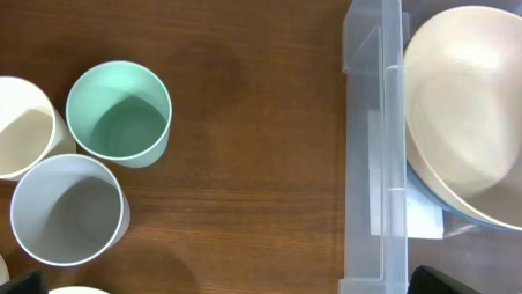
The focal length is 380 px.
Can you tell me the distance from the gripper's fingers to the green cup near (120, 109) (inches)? About 11.2 inches
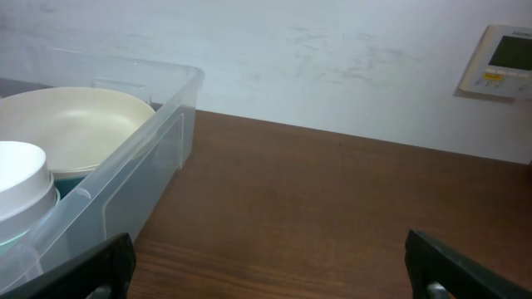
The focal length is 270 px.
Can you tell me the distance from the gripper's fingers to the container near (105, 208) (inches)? About 6.0 inches
